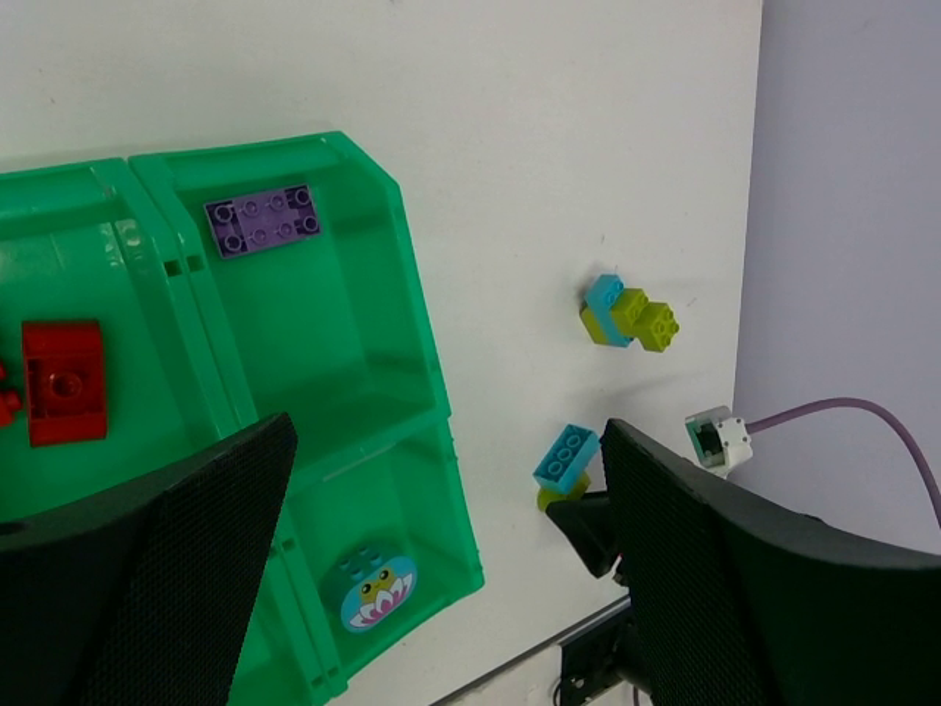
Suppose the camera faces due south. Is the purple brick at pixel (280, 216) on the west or east side of the light blue brick at pixel (577, 444)? Answer: East.
Is the purple brick at pixel (280, 216) in the direction the gripper goes when it moves right in the camera image? Answer: No.
Would the light blue brick at pixel (577, 444) survive a crop that discards everything to the right of the gripper? Answer: No.
If pixel size alone were used to judge real size, would that method underestimate or overestimate the purple brick at pixel (280, 216) relative to the light blue brick at pixel (577, 444)? Answer: Overestimate.
